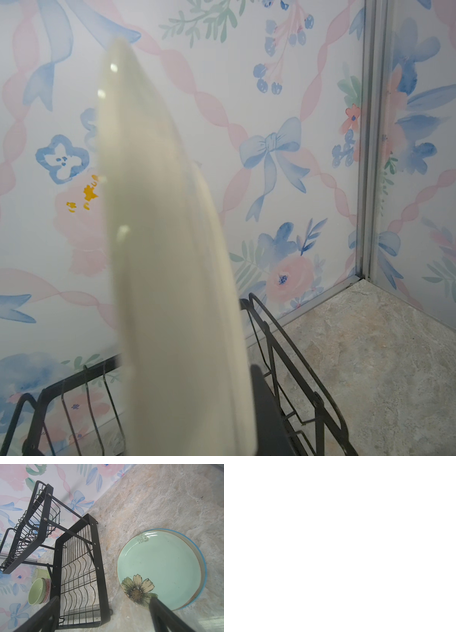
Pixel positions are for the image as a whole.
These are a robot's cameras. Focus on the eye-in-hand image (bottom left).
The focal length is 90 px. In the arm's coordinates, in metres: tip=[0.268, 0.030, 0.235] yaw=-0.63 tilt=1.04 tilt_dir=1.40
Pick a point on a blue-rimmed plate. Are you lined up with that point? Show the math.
Blue-rimmed plate: pixel (204, 568)
Where the gripper would land if lowered vertically: (152, 595)
Offset right in the picture ≈ 0.117 m
Offset up in the picture ≈ 0.048 m
Picture right, in the arm's axes = (cos(yaw), sin(yaw)) = (cos(-0.63), sin(-0.63)) = (0.808, -0.589)
Picture up, in the arm's axes = (-sin(yaw), cos(yaw)) = (0.589, 0.808)
Move = offset right * picture right + offset up * picture up = 0.117 * (0.808, -0.589) + 0.048 * (0.589, 0.808) = (0.123, -0.030) m
Target = tip + move = (0.268, 0.030) + (0.123, -0.030) = (0.391, 0.000) m
Distance to move = sqrt(0.123^2 + (-0.030)^2) = 0.127 m
Lined up (within 0.02 m)? 0.127 >= 0.02, so no
